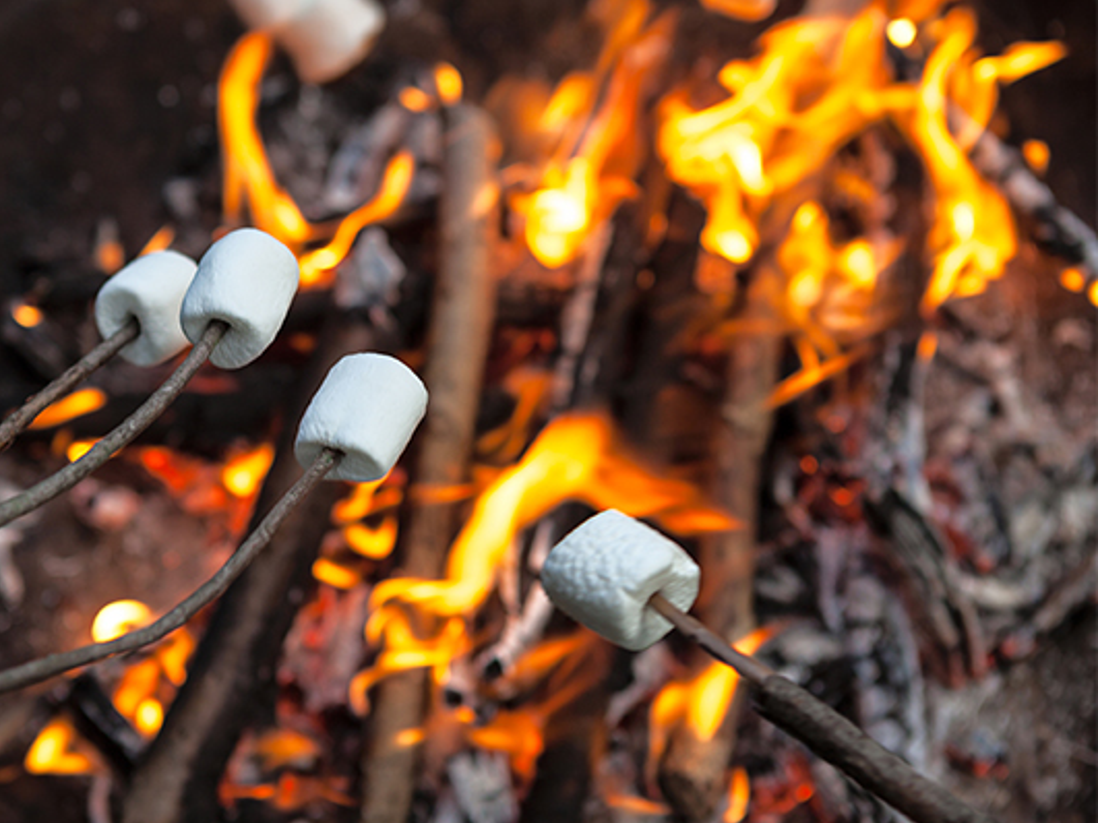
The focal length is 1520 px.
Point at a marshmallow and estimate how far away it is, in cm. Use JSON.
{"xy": [619, 577], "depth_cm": 32.8}
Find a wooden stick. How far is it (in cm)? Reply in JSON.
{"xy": [236, 644], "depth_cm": 42.3}
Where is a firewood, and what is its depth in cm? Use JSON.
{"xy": [751, 429], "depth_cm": 45.1}
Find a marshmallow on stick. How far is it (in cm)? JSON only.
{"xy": [302, 5], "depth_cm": 48.4}
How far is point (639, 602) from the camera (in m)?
0.331
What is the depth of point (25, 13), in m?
0.486
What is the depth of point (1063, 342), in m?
0.494
